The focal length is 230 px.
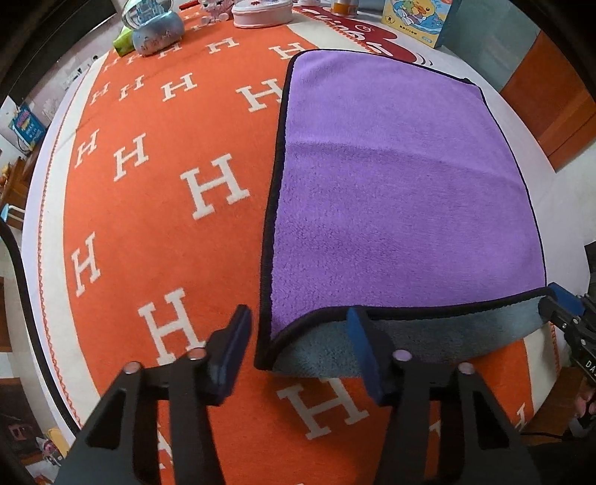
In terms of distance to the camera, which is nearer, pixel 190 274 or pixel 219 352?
pixel 219 352

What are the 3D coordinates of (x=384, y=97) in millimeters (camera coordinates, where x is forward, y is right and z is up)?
(178, 88, 154)

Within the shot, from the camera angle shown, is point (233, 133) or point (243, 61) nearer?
point (233, 133)

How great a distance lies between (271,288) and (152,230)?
10.5 cm

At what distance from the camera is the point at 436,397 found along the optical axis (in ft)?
0.199

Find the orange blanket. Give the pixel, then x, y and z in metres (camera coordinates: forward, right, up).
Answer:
(156, 208), at (0.157, -0.112, 0.035)

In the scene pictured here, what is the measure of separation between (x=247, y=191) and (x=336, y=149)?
0.074 meters

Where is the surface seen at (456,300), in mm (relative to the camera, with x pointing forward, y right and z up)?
(132, 114, -34)

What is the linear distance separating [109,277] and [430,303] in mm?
247

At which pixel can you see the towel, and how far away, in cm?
(402,194), 15.2 cm

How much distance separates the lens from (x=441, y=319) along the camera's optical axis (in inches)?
4.87

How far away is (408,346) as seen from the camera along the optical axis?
0.120 metres

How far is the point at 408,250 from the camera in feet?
0.466

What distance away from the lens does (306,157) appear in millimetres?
159

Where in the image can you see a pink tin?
[260, 11]

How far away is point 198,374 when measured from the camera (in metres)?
0.068

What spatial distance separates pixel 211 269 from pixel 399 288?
4.89 inches

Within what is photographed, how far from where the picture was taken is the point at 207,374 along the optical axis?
0.229 feet

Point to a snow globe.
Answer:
(152,26)

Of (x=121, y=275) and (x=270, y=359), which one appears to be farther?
(x=121, y=275)

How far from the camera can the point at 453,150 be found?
0.541 ft
